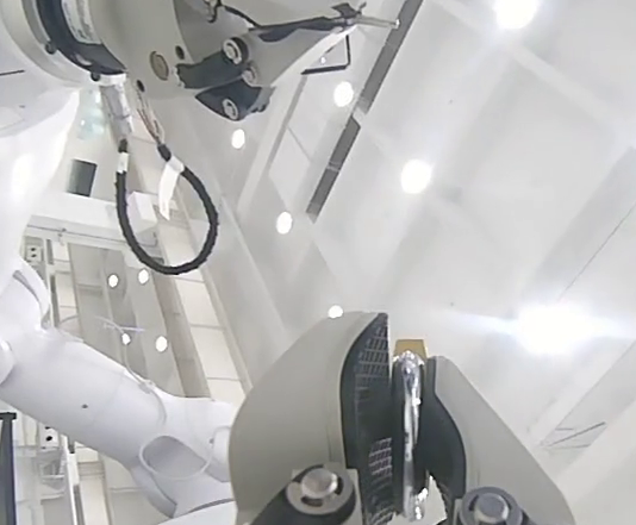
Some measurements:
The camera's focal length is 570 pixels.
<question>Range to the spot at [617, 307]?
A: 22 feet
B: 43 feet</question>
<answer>A: 22 feet</answer>
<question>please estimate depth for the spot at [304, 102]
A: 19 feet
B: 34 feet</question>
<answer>B: 34 feet</answer>
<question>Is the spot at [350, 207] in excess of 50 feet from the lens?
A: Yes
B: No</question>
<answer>B: No</answer>
